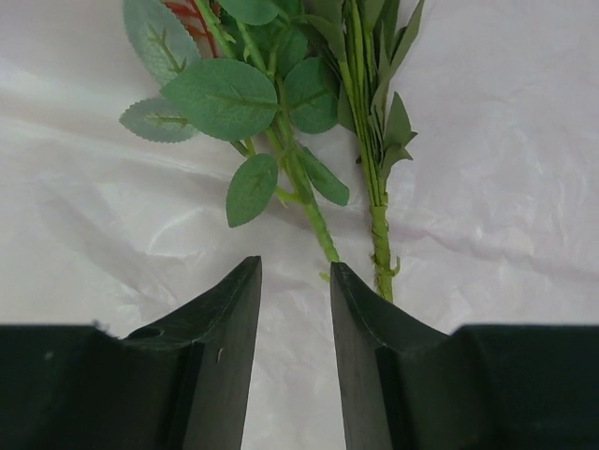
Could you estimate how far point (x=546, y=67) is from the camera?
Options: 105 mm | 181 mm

181 mm

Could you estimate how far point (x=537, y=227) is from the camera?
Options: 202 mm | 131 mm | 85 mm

202 mm

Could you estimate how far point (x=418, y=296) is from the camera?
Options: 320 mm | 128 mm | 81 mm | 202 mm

202 mm

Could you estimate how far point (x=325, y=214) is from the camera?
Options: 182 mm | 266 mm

182 mm

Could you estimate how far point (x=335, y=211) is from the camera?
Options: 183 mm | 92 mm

183 mm

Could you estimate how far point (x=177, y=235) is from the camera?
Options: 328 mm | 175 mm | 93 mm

175 mm

